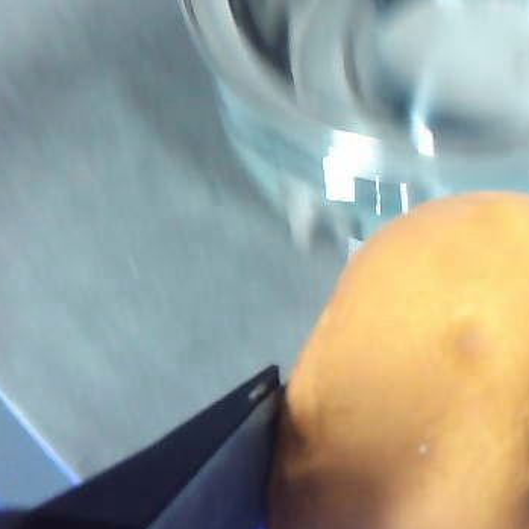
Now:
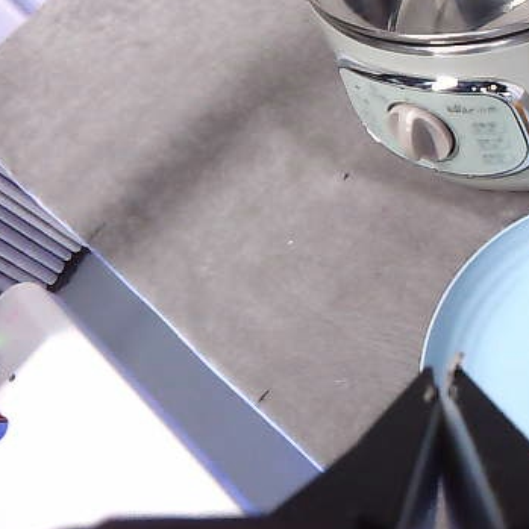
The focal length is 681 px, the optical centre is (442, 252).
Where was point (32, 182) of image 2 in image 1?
out of view
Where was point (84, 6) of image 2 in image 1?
out of view
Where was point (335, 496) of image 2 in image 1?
on the gripper
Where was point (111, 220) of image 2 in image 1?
out of view
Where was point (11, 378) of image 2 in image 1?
out of view
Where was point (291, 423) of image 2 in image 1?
hidden
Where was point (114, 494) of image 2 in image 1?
out of view
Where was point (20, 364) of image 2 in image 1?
out of view
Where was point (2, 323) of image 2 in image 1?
out of view
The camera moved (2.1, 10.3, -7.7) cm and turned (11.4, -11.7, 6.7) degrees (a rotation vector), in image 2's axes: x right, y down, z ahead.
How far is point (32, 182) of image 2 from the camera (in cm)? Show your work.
Match in image 1: out of view, so can't triangulate
Estimated depth ≈ 57.7 cm
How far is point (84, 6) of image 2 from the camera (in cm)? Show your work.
Match in image 1: out of view, so can't triangulate
Estimated depth ≈ 68.9 cm
